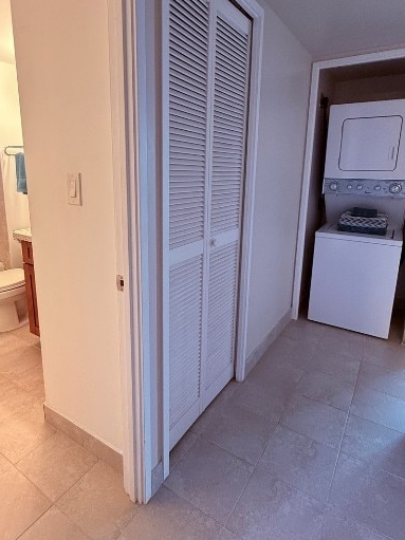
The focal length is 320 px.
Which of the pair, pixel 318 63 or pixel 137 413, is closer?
pixel 137 413

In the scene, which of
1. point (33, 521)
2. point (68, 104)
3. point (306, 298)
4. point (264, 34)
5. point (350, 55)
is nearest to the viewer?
point (68, 104)

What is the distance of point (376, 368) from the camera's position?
7.71ft

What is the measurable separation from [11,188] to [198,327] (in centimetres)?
230

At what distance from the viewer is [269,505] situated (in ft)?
4.64

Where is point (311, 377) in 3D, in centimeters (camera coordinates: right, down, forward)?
(71, 69, 222)

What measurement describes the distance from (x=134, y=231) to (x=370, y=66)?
2675 millimetres

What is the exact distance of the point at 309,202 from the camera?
2.76 m

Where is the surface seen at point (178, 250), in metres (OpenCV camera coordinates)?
(-0.11, -0.09, 1.33)

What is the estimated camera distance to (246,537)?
1297mm

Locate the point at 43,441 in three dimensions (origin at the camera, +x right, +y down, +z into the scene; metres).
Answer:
(-0.80, 0.84, 1.64)

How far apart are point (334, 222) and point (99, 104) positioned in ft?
8.55

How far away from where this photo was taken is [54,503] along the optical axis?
137cm

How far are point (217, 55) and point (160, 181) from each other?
0.70m

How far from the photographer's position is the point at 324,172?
279 centimetres

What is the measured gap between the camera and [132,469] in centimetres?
134

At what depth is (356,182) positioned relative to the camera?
2.62 metres

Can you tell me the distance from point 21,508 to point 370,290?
2567 mm

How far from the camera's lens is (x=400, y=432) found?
1.81m

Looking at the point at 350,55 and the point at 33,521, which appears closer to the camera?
the point at 33,521

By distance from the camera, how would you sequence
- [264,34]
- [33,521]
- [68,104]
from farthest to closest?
[264,34]
[33,521]
[68,104]

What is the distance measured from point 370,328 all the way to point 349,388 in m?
0.79

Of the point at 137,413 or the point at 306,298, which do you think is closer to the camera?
the point at 137,413
